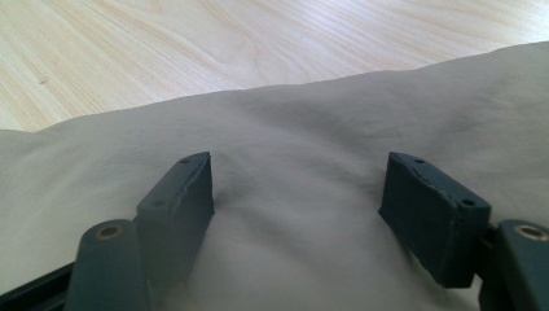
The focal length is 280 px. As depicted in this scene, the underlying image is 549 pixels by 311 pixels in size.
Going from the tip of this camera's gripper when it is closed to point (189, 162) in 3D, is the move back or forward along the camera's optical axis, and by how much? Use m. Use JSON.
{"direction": "back", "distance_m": 0.026}

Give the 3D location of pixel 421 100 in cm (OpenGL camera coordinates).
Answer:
(7.0, 2.6, -13.2)

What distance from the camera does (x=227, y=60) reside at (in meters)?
0.174

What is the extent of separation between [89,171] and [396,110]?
0.130m

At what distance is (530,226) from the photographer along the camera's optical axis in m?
0.066

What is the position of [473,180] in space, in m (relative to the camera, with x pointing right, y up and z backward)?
(0.078, -0.010, -0.109)

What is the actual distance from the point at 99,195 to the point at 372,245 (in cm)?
9.6

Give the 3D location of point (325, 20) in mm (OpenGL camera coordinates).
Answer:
(35, 91, -190)

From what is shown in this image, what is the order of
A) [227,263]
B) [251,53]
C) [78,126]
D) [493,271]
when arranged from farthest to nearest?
[251,53]
[78,126]
[227,263]
[493,271]

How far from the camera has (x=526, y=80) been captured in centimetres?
14.7

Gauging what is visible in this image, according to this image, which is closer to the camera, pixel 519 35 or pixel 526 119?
pixel 526 119

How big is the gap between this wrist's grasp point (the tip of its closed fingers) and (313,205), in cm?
1.9

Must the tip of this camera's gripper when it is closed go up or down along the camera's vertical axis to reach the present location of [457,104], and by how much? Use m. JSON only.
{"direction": "up", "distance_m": 0.031}

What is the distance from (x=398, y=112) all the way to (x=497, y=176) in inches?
1.80

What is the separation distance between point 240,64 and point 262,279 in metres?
0.128

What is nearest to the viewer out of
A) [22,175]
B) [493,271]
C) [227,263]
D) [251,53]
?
[493,271]

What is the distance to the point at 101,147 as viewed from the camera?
0.381 ft

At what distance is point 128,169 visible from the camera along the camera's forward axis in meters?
0.107

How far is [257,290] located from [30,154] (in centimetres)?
11.1

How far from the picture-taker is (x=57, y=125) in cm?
14.4

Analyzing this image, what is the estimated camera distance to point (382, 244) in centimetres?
9.1

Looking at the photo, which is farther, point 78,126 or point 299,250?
point 78,126

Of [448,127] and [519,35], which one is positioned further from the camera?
[519,35]

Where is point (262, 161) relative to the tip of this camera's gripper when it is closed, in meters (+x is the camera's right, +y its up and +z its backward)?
(-0.013, 0.004, 0.006)

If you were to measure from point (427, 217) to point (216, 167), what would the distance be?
0.234 feet

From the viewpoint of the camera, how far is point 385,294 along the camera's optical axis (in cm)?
8.7

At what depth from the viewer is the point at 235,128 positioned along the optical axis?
4.64 inches
